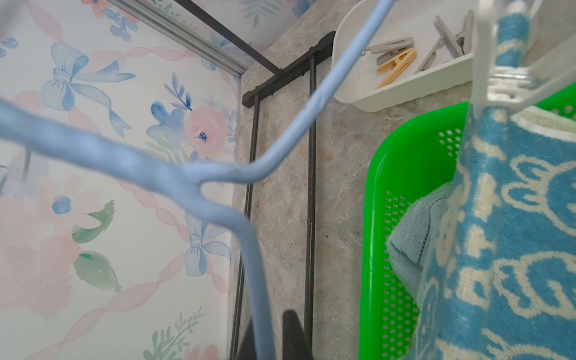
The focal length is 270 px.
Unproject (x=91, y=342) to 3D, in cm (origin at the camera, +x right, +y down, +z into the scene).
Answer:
(-31.9, 24.5, 44.2)

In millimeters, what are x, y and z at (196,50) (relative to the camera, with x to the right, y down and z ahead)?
(-266, -349, 758)

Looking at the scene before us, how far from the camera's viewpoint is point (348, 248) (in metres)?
0.41

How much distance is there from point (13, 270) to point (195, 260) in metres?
0.29

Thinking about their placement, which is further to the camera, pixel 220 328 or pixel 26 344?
pixel 220 328

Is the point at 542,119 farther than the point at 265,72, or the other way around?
the point at 265,72

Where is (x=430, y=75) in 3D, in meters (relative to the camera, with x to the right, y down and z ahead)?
(0.163, -0.113, 0.312)

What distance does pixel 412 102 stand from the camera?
0.39m

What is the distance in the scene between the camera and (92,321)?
450 millimetres

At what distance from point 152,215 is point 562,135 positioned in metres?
0.60

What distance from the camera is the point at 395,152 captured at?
288 mm

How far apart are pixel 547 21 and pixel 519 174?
217mm

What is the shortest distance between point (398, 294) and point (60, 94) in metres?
0.65

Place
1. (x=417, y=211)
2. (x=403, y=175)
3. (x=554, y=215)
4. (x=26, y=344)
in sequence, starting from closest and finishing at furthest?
1. (x=554, y=215)
2. (x=417, y=211)
3. (x=403, y=175)
4. (x=26, y=344)

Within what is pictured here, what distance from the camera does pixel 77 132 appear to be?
0.04 metres

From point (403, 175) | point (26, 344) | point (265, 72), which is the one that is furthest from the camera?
point (265, 72)

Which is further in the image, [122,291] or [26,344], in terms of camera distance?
[122,291]

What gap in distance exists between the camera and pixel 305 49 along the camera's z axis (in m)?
0.60

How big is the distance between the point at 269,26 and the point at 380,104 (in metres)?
0.50

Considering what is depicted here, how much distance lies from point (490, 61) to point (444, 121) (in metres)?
0.16

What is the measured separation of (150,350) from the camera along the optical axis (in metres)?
0.49

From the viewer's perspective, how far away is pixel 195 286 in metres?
0.58

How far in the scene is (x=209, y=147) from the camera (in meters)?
0.70
